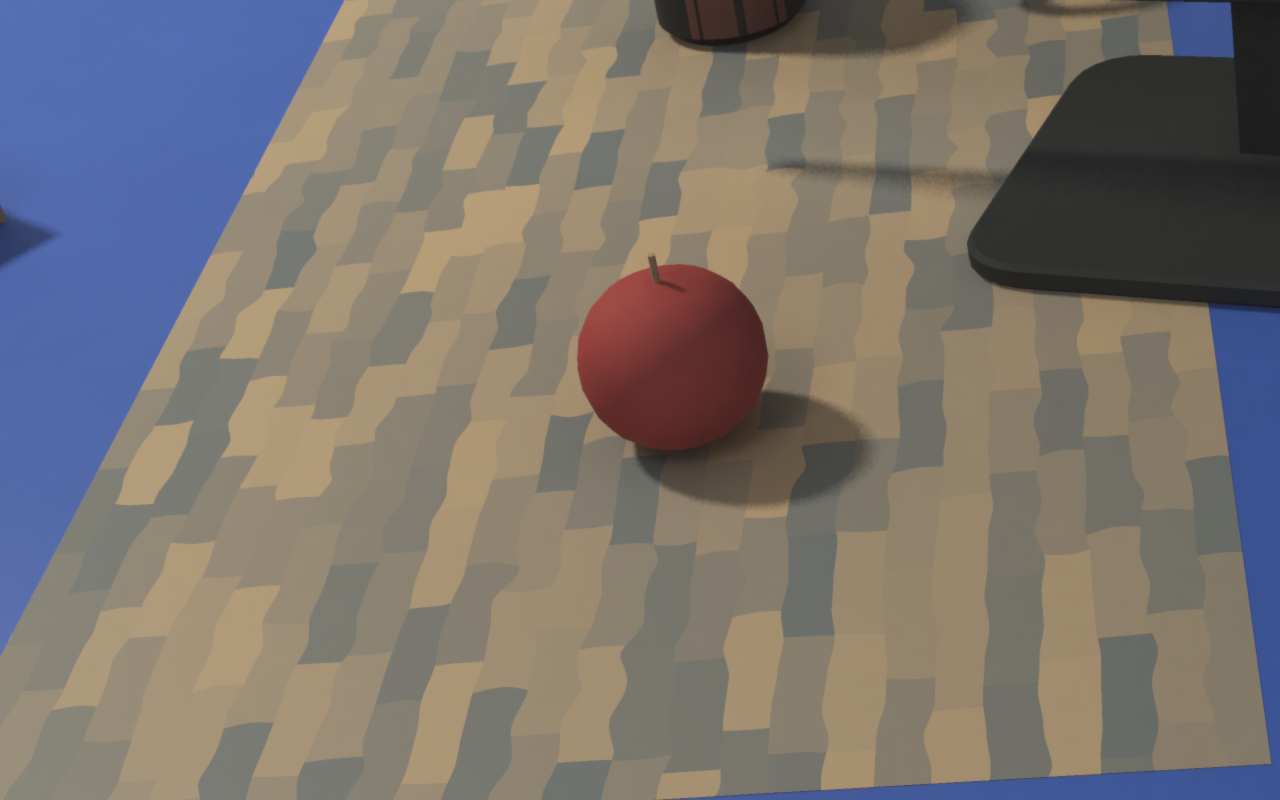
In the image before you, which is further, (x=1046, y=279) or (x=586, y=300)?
(x=586, y=300)

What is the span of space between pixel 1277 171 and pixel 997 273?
0.367 feet

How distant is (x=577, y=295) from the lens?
36.97 inches

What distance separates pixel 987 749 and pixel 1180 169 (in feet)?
1.024

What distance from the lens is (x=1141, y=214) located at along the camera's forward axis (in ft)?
2.927

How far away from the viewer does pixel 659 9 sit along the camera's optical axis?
43.82 inches

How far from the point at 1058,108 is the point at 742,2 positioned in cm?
17.6

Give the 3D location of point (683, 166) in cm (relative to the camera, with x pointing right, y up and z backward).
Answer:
(1.8, 9.5, -101.3)

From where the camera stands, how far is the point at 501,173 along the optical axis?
1.039 m

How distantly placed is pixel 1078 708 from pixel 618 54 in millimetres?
510

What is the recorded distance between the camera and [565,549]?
0.800 metres

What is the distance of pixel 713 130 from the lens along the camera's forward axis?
3.399 feet

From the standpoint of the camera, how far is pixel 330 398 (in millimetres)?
908

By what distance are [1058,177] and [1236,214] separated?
0.244 ft

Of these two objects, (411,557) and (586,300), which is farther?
(586,300)

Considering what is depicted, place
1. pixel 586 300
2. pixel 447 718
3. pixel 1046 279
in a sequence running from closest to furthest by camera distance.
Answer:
pixel 447 718
pixel 1046 279
pixel 586 300

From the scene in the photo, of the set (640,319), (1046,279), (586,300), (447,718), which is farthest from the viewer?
(586,300)

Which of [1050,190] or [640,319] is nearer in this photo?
[640,319]

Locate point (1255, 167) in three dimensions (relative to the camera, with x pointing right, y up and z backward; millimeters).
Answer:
(224, 85, -906)

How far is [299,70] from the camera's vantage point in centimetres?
117.2

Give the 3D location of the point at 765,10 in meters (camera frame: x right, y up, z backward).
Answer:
(0.055, 0.172, -1.094)

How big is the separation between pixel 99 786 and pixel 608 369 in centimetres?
20.7

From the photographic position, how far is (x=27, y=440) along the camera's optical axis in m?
0.924
